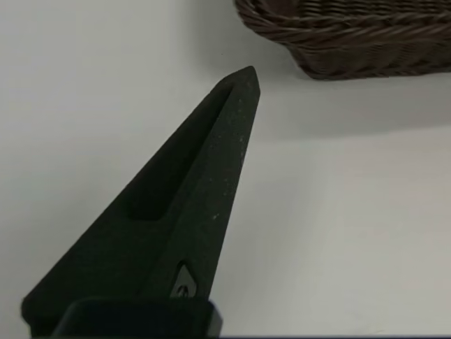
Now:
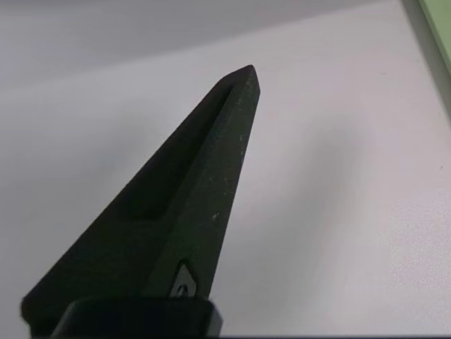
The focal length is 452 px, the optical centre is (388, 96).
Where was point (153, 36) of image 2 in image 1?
[335, 122]
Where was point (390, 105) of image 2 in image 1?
out of view
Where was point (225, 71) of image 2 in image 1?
[384, 156]
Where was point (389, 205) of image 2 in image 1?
out of view
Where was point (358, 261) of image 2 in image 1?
out of view
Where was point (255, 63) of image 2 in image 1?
[406, 153]
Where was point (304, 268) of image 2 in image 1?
[431, 320]
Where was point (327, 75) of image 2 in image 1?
out of view
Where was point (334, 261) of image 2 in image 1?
out of view
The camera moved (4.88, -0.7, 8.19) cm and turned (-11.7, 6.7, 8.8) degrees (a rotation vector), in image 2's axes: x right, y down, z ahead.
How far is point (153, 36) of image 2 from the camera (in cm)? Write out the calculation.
In image 1: (335, 122)
Lens distortion: small
Corrected for the turn = (335, 122) rotated by (11.7, -6.7, -8.8) degrees = (277, 41)
Disparity in x = 277 − 153 = 124 px
Pixels from centre = 277 − 388 = -111 px
Depth = (focal length × move right − pixels from centre × move ahead) ÷ disparity = (452 × 4.88 − (-111) × 8.19) ÷ 124 = (2205.76 − (-909.09)) ÷ 124 = 3114.85 ÷ 124 = 25.1 cm
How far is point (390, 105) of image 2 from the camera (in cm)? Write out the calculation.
In image 1: out of view, so can't triangulate
Depth by eye ≈ 24.8 cm
